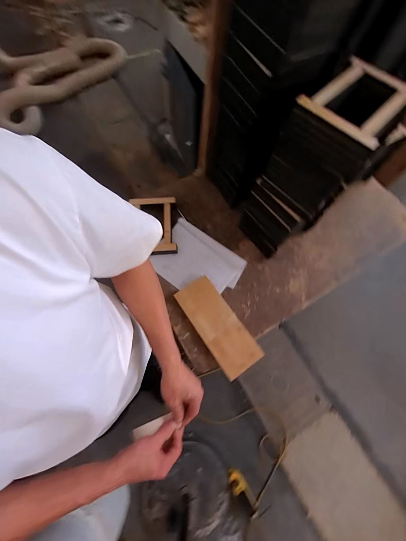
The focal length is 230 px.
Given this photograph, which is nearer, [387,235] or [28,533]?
[28,533]

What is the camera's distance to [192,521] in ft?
3.535

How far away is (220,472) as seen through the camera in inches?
46.10

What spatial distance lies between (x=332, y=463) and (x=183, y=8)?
2.800m

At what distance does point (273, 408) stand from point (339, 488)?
1.722 feet

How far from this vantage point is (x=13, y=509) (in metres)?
0.318

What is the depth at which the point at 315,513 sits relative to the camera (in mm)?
1207

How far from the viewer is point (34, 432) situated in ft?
0.744

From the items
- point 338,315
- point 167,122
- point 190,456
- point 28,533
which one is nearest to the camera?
point 28,533

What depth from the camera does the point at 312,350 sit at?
172.8 cm

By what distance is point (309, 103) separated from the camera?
47.1 cm

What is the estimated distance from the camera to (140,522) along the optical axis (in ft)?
3.660

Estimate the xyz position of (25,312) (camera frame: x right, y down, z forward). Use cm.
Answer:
(-14.2, 3.4, 18.3)

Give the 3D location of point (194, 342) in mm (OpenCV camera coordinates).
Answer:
(-26, 237, 741)

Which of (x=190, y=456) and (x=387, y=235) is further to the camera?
(x=190, y=456)

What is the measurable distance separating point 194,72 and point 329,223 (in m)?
1.192

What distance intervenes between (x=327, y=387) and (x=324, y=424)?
0.256 m

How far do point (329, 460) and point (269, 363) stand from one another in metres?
0.612

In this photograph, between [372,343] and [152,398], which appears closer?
[152,398]

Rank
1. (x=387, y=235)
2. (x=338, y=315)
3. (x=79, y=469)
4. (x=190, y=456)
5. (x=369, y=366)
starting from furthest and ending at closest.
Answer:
(x=338, y=315)
(x=369, y=366)
(x=190, y=456)
(x=387, y=235)
(x=79, y=469)

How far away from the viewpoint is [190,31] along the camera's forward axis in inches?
49.36

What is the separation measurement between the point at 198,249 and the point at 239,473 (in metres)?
1.245

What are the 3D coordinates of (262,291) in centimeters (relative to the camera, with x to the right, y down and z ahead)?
(22.1, 7.9, 83.4)
